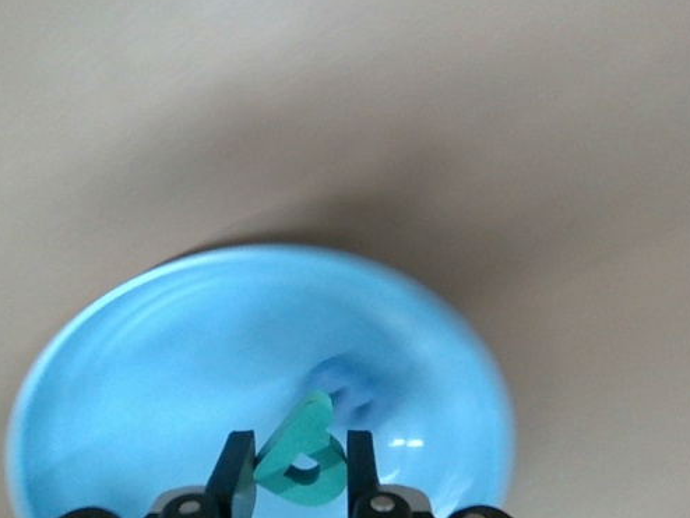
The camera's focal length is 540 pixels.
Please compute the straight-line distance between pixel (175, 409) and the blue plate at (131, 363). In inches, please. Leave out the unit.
1.1
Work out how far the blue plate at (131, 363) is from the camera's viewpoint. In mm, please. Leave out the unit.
213
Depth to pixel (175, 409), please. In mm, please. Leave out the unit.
224
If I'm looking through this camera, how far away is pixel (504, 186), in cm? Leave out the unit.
21.8
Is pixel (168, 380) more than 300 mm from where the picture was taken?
no
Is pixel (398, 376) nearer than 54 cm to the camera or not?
yes
